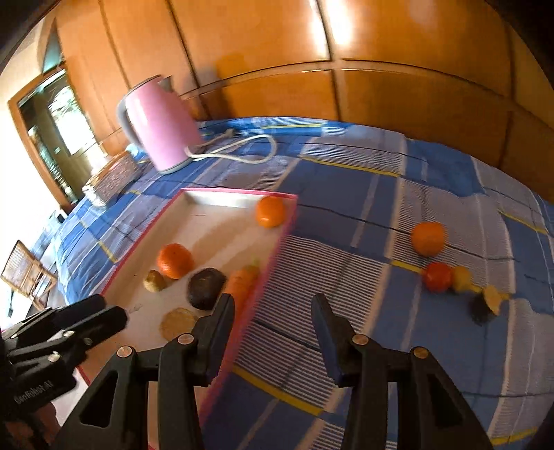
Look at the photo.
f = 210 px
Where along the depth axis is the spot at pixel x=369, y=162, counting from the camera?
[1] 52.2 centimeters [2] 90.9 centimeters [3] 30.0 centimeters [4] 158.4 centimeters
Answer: [3]
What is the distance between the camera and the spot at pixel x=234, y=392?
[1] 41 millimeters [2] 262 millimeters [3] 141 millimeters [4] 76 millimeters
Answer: [3]
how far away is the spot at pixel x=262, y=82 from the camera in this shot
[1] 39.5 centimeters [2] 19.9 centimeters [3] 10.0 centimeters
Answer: [1]
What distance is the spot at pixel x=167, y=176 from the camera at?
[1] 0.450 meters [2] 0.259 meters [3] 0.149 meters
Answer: [1]
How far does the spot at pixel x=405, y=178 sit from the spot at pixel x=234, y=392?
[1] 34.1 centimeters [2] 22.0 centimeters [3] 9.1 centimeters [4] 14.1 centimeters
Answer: [1]
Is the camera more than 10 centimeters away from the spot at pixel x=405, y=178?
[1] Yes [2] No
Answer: [1]
